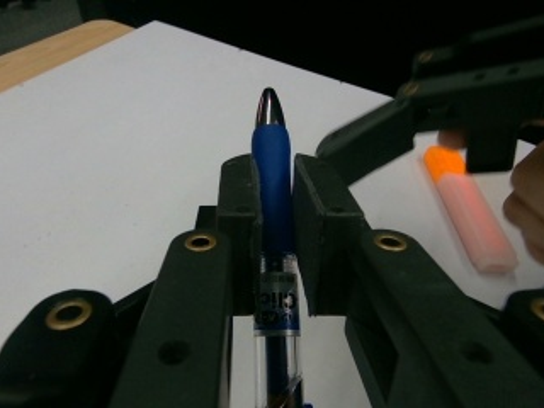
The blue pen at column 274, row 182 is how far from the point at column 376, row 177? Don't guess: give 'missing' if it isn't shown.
Around 0.221 m.

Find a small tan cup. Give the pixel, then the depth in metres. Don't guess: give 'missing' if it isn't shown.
missing

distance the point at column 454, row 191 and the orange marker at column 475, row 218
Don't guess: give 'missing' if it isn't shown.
Around 0.028 m.

